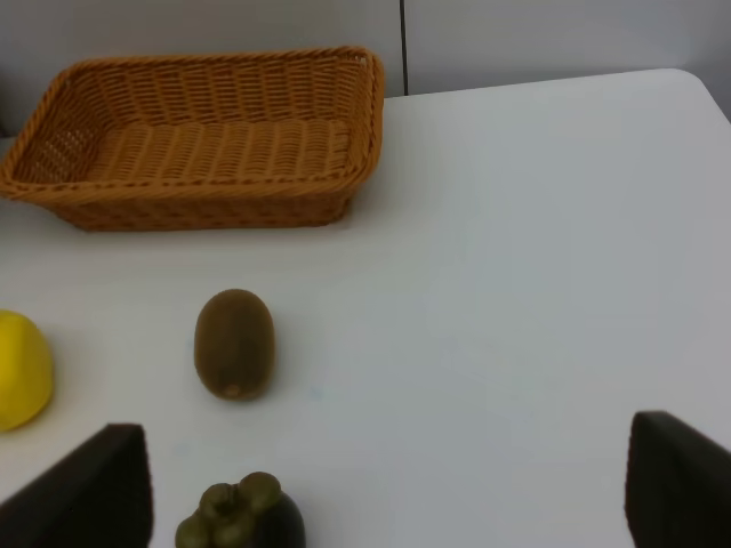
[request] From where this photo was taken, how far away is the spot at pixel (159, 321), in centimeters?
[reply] 49cm.
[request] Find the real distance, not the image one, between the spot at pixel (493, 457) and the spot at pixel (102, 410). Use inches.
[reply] 10in.
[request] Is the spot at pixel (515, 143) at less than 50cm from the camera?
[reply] No.
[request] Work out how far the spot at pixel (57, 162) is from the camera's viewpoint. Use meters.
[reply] 0.58m.
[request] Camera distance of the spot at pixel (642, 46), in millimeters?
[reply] 653mm.
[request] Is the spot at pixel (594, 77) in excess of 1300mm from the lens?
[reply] No.
